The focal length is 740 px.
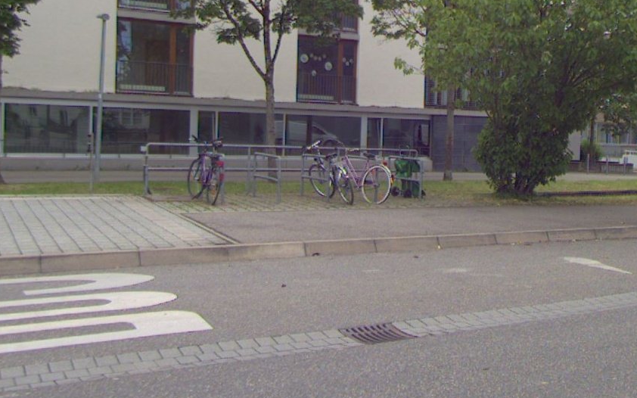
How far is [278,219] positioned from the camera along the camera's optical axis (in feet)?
34.4

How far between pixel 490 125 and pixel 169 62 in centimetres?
1382

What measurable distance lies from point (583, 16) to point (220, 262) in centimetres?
762

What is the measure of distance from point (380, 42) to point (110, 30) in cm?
1030

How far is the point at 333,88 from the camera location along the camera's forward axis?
93.5ft

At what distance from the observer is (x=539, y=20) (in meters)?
12.5

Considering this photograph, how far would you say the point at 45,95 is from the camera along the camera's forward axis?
22.7 metres

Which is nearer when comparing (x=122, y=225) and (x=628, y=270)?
(x=628, y=270)

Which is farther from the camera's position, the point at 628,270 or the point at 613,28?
the point at 613,28

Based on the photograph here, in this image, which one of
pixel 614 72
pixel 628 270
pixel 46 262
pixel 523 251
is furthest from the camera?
pixel 614 72

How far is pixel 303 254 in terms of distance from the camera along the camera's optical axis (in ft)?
29.2

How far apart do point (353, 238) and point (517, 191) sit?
271 inches

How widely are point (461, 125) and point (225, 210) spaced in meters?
19.9

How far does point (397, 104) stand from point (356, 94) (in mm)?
1762

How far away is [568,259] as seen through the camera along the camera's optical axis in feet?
30.3

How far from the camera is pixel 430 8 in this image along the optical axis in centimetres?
1437

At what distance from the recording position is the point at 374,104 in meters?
27.6

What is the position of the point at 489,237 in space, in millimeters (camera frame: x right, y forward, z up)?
(2433, 10454, -512)

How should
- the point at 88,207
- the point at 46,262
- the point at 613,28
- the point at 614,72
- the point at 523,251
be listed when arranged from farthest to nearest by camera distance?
the point at 614,72 > the point at 613,28 > the point at 88,207 > the point at 523,251 > the point at 46,262

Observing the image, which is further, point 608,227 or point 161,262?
point 608,227

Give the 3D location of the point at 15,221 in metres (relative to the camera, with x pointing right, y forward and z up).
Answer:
(-3.76, 9.60, -0.25)

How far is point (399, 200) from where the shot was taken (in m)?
13.3

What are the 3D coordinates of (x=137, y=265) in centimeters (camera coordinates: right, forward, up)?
(-190, 808, -66)
